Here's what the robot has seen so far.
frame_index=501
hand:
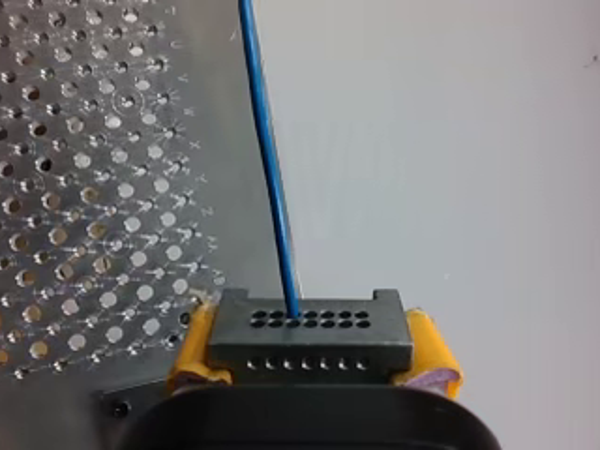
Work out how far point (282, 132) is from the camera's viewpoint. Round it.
Depth: 14 inches.
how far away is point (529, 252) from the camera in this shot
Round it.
I'd estimate 16 inches.
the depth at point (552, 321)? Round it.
The camera is 16 inches from point (552, 321).
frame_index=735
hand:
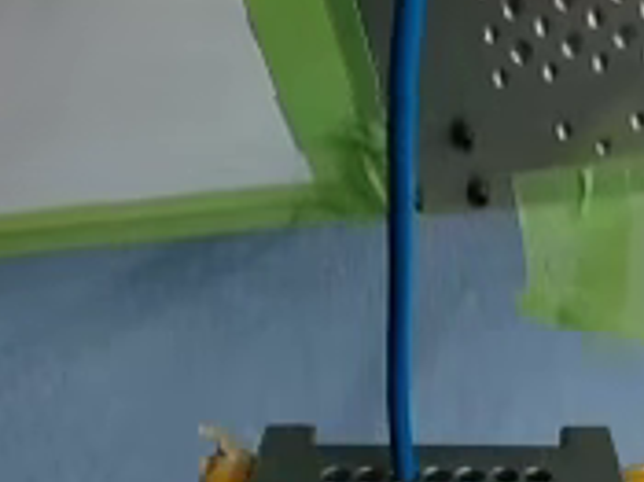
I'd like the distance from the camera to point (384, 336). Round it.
25 inches from the camera.
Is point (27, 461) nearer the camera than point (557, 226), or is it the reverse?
I'd say point (557, 226).
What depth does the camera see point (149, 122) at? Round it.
It's 19 inches away.
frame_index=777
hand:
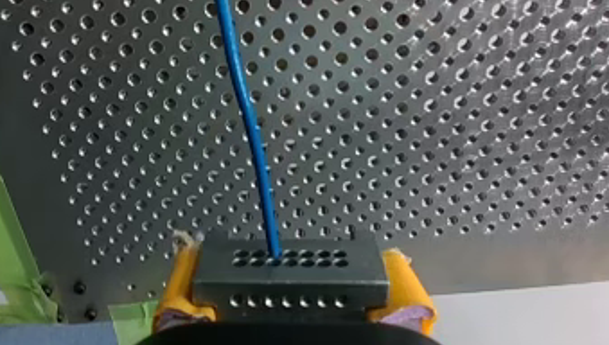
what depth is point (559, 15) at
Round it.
I'd say 14 inches.
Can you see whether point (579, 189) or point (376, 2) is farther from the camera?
I'd go with point (579, 189).
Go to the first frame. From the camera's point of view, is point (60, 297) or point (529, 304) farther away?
Point (529, 304) is further.
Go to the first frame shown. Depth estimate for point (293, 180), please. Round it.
Point (293, 180) sits about 14 inches away.
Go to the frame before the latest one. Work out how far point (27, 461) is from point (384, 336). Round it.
Around 9 inches.
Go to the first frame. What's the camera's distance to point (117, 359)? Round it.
Depth: 12 inches.
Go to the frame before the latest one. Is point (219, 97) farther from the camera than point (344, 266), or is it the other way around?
Point (344, 266).
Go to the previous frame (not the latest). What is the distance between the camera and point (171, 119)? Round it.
19 inches from the camera.
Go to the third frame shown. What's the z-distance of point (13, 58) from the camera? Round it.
Roughly 14 inches from the viewpoint.
